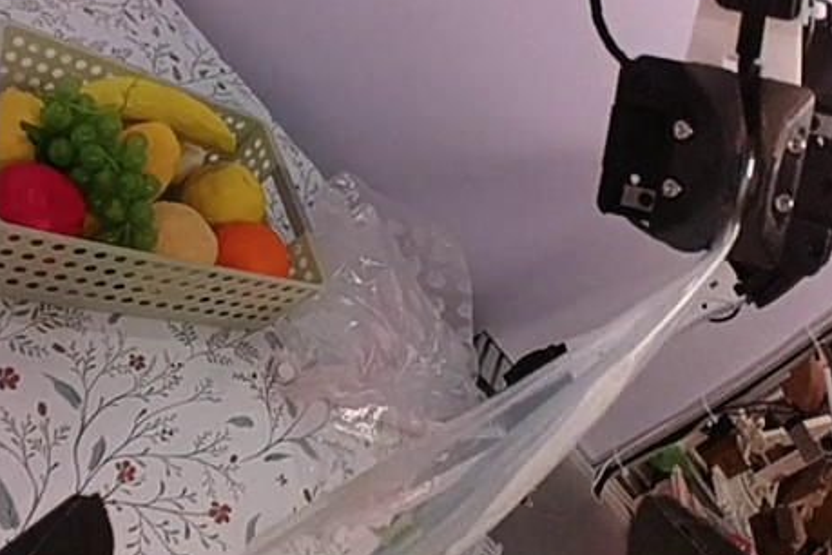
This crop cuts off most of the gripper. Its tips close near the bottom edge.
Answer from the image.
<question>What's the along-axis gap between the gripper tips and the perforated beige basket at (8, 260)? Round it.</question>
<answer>Approximately 23 cm.</answer>
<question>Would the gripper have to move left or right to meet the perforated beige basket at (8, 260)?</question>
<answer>Left, judging by the image.</answer>
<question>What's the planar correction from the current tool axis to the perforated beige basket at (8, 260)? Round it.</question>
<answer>Move 22 cm left and 8 cm down.</answer>
